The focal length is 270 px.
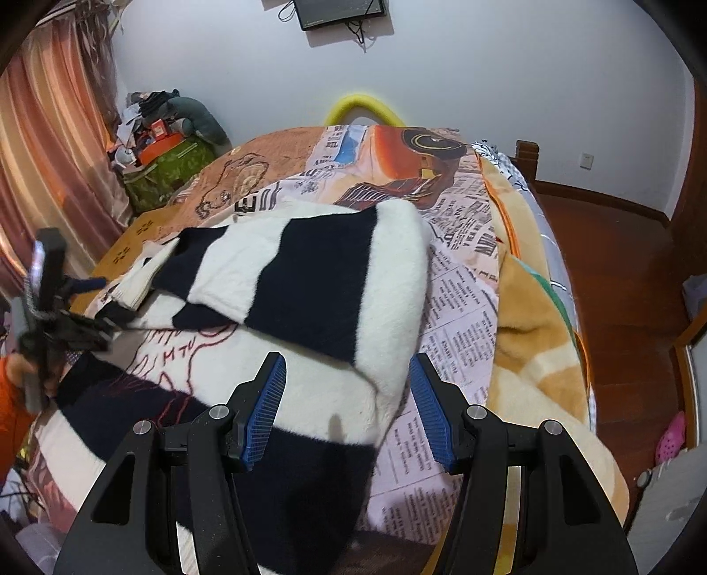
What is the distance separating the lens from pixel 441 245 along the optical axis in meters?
0.246

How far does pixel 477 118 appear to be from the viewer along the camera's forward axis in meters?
1.022

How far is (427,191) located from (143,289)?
0.419m

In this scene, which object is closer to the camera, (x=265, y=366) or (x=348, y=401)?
(x=265, y=366)

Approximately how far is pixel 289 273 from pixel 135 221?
1024 mm

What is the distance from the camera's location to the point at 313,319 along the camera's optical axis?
7.40 inches

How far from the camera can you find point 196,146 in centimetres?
136.2

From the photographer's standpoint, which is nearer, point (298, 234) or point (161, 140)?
point (298, 234)

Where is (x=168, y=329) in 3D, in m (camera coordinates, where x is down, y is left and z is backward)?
(0.041, 0.200, -0.260)

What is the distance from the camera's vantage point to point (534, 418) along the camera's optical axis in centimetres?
12.5

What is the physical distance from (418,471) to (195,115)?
1839 millimetres

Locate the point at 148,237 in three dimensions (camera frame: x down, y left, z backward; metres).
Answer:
(-0.175, 0.616, -0.680)

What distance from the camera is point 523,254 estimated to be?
302 mm

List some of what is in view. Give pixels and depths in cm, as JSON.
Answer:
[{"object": "newspaper-print bedspread", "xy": [460, 310], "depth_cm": 18.8}]

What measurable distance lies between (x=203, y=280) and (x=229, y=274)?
0.124ft

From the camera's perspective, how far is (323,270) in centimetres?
21.5

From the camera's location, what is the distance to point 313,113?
4.057ft

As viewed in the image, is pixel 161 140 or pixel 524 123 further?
pixel 161 140
